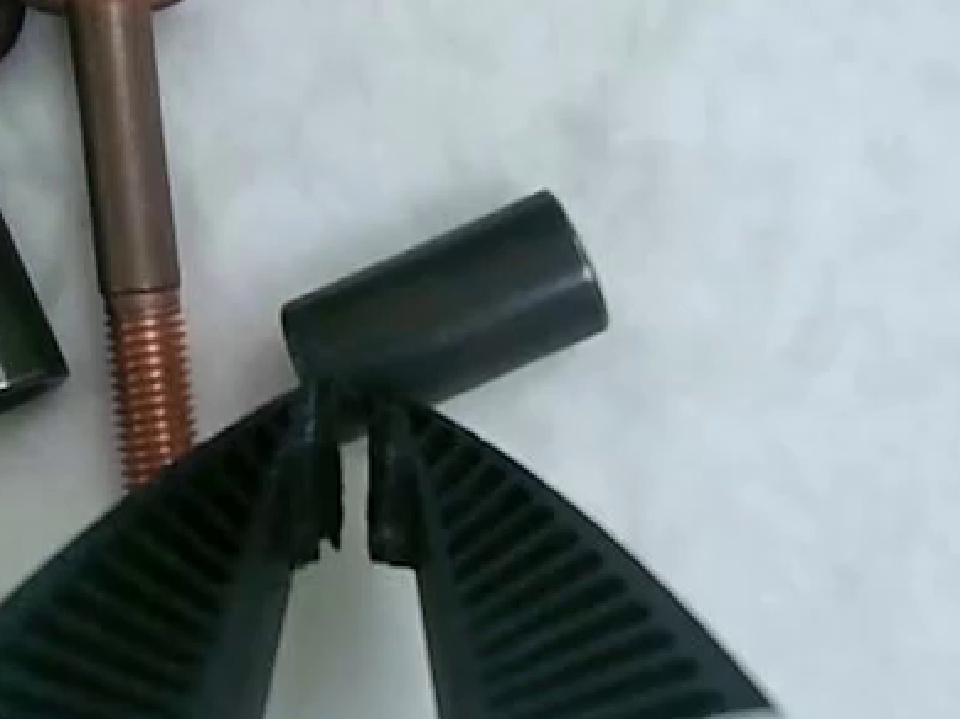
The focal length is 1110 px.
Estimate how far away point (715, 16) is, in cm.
13.2
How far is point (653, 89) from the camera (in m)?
0.132
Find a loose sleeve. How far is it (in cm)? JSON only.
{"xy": [444, 304], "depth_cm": 12.0}
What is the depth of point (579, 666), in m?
0.091
